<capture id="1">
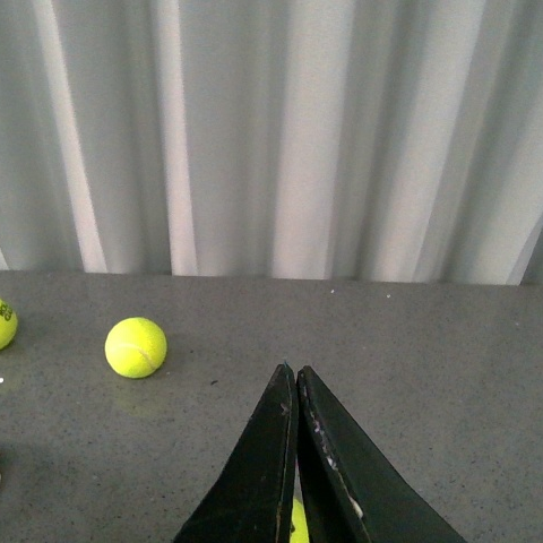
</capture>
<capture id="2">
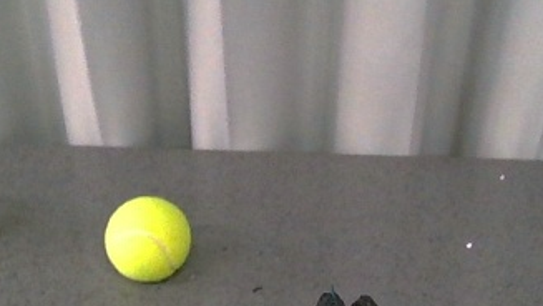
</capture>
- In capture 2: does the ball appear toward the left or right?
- Left.
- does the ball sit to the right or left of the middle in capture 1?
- Left.
